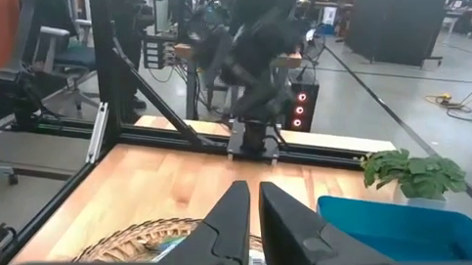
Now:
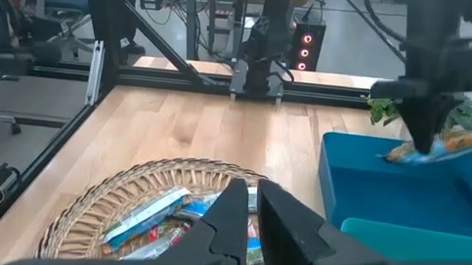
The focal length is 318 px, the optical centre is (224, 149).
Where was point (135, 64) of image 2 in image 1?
[136, 123]
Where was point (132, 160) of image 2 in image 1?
[130, 220]
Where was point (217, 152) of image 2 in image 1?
hidden
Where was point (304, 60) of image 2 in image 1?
[299, 116]
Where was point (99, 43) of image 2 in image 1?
[103, 104]
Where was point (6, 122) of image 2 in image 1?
[4, 173]
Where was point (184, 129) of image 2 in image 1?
[182, 189]
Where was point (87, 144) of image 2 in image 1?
[85, 203]
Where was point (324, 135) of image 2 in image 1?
[320, 198]
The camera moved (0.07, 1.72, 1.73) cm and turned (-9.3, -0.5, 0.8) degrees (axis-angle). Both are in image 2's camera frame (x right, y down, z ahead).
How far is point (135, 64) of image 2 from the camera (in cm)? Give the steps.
In image 1: (136, 123)
Lens distortion: small
With the camera's turn undone = (136, 123) rotated by (9.3, 0.5, -0.8) degrees = (136, 71)
Disparity in y = 71 - 64 = 7 px, too small to triangulate
Depth by eye ~ 84.5 cm
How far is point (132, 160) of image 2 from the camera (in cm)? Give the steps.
In image 1: (130, 220)
Lens distortion: small
With the camera's turn undone = (130, 220) rotated by (9.3, 0.5, -0.8) degrees = (136, 168)
Disparity in y = 168 - 160 = 8 px, too small to triangulate
Depth by eye ~ 56.3 cm
